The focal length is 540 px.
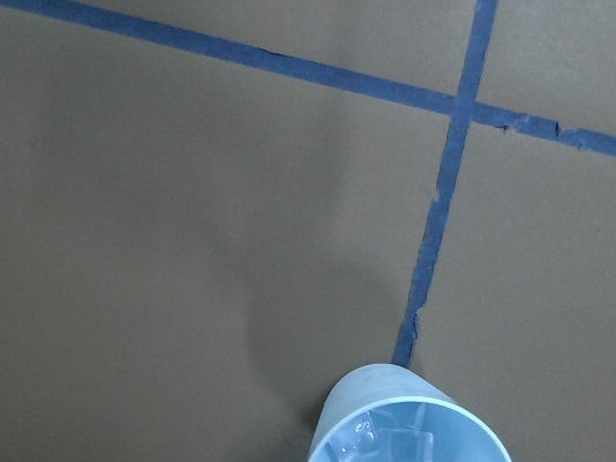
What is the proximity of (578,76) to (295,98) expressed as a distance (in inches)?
5.50

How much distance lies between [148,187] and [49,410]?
0.393 feet

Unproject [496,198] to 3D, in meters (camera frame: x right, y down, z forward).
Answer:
(0.093, -0.016, 0.262)

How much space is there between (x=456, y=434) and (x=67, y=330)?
0.617ft

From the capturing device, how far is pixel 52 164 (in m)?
0.263

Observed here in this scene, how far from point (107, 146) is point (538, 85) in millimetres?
211

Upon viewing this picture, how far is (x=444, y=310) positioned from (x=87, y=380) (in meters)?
0.179

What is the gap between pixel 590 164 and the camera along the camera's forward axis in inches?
10.27

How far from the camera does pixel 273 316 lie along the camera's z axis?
264mm

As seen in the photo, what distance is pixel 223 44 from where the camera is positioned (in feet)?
0.857

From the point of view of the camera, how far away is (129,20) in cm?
26.1

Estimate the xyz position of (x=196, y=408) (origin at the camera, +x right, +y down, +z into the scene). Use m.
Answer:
(-0.055, 0.087, 0.265)

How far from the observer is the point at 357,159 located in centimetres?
26.2

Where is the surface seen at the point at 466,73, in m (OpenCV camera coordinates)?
(0.078, -0.077, 0.260)

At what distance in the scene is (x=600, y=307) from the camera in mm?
262

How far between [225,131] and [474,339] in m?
0.160

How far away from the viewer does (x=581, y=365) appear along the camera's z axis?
263 millimetres

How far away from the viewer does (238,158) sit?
0.861 feet
